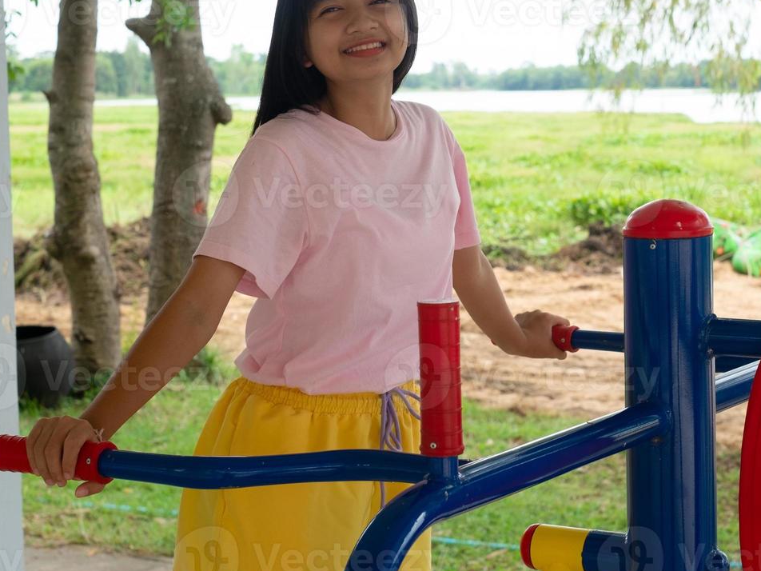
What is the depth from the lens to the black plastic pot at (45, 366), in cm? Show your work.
Opposite edges: (46, 325), (46, 408)
Actual size across the view ≈ 32.0 cm
Size in pixels = 408 - 325 = 83 px
Focal length ≈ 1220 px
Depth = focal length × actual size / size in pixels = 1220 × 32.0 / 83 = 470.4 cm
